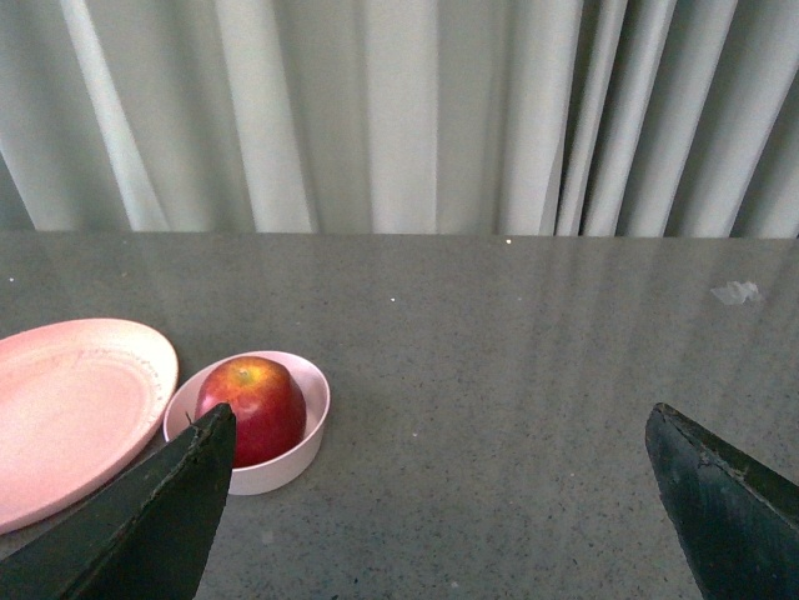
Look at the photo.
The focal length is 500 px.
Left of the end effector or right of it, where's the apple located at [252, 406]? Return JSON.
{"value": "left"}

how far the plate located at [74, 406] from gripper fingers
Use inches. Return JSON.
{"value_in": 17.4}

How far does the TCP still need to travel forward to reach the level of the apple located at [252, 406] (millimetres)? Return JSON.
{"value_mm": 184}

